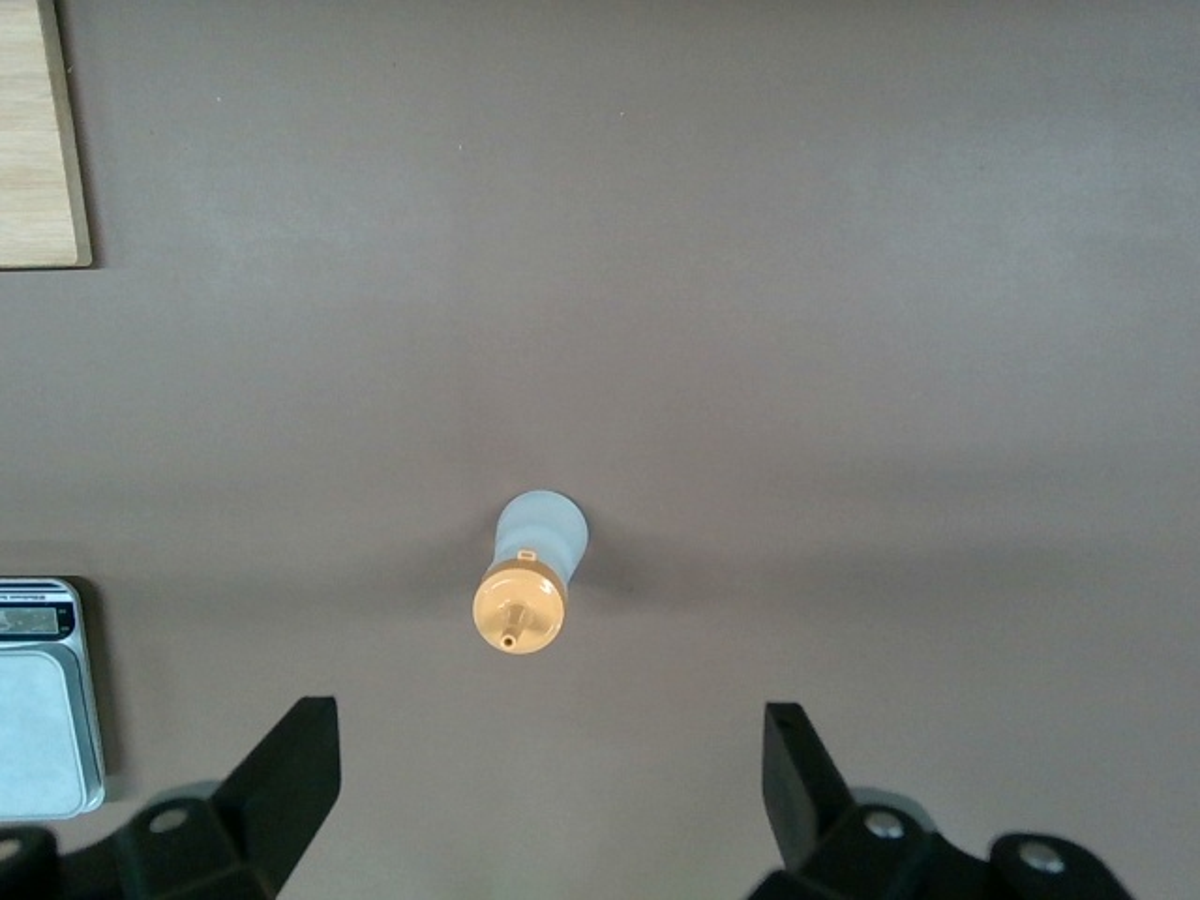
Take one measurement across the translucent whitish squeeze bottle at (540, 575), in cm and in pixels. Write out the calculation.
Physical size ≈ 4.7 cm
Opposite edges: (494, 561), (567, 583)
Apparent size = √((567 − 494)² + (583 − 561)²) = 76 px
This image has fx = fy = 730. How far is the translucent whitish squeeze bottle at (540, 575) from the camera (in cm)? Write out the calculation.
Distance = focal length × physical size / apparent size = 730 × 4.7 / 76 = 45.1 cm
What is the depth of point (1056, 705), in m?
0.59
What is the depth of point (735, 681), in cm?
59.3
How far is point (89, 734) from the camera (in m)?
0.58
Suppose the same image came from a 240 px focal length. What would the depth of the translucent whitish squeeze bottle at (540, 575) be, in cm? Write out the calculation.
Distance = focal length × physical size / apparent size = 240 × 4.7 / 76 = 14.8 cm
